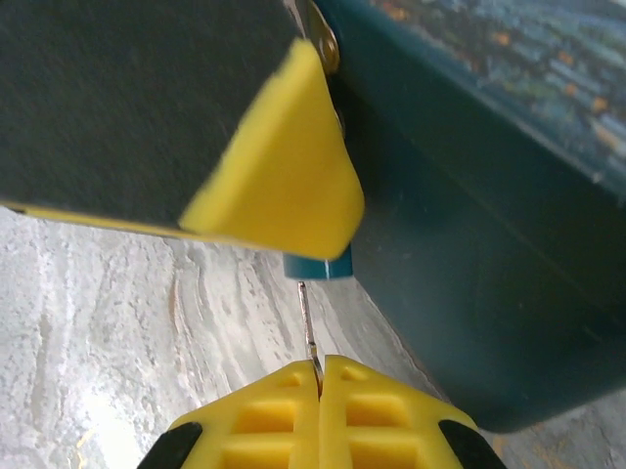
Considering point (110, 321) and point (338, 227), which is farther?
point (110, 321)

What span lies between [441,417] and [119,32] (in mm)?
75

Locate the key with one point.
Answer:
(308,322)

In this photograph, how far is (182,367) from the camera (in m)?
0.15

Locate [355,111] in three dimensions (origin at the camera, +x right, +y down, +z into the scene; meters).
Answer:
(0.009, -0.027, 0.085)

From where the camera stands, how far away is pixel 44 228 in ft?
0.61

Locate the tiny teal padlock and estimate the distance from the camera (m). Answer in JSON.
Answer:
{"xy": [318, 266], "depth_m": 0.086}

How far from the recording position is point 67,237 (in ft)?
0.60

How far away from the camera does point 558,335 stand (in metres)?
0.06

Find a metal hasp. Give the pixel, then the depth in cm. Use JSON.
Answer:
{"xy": [318, 29], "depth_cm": 7.8}

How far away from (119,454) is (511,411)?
0.422 ft

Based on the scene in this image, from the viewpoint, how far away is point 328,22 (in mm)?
76

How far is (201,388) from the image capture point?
14.1 cm

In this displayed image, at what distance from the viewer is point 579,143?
4.6 cm

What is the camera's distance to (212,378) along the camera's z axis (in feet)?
0.47

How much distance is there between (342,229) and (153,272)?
11.6cm

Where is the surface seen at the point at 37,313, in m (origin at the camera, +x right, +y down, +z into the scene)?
(-0.121, 0.034, 0.165)

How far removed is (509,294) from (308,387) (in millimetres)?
42

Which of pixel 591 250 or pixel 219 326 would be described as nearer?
pixel 591 250

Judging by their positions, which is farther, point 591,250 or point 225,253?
point 225,253
